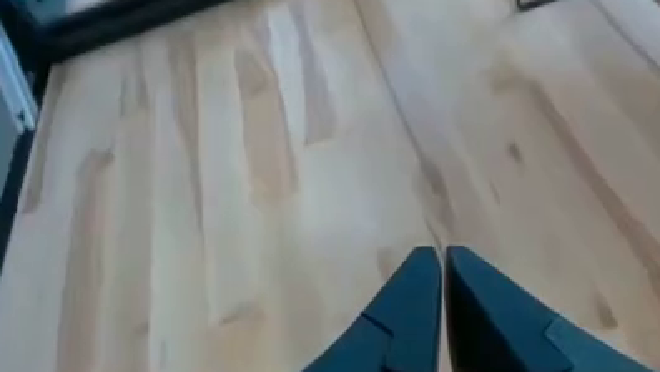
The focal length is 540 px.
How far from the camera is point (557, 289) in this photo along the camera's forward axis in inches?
13.25

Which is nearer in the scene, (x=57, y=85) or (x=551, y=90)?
(x=551, y=90)

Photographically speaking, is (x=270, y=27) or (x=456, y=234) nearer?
(x=456, y=234)

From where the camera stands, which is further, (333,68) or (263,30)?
(263,30)

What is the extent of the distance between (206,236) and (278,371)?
0.142 metres

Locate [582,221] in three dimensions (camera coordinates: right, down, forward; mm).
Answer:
(178, 25, 359)

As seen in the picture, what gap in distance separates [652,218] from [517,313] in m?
0.332

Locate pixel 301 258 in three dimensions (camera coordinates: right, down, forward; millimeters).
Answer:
(-20, 55, 419)

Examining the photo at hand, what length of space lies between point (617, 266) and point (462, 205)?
117 mm

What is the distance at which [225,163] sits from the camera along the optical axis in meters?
0.511

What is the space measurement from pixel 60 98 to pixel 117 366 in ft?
1.225

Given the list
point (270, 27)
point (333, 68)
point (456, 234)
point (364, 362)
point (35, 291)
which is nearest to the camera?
point (364, 362)

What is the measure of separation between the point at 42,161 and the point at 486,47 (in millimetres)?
467

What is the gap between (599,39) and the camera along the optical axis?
457mm

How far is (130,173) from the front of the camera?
544mm

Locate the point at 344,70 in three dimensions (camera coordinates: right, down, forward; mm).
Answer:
(16, -114, 537)

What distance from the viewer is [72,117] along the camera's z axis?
63.5 cm

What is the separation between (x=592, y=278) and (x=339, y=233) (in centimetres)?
18.7

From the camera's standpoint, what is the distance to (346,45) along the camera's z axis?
1.845ft

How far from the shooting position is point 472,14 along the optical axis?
20.89 inches

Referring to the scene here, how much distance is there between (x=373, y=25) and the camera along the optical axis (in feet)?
1.865

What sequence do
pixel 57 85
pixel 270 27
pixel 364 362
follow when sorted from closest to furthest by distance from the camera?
pixel 364 362
pixel 270 27
pixel 57 85

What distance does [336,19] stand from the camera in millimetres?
597
